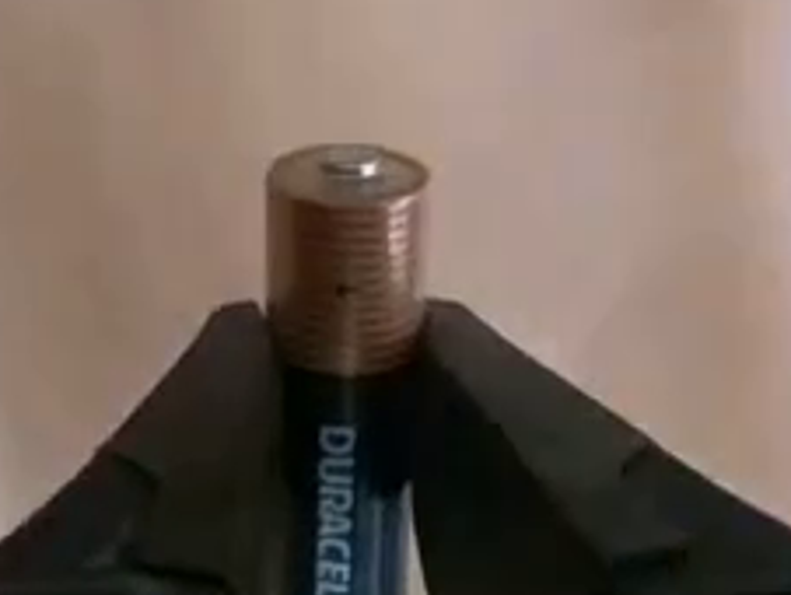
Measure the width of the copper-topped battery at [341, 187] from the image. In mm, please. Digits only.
12
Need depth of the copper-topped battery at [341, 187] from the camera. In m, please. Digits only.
0.088
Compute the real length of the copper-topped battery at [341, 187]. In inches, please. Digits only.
0.7
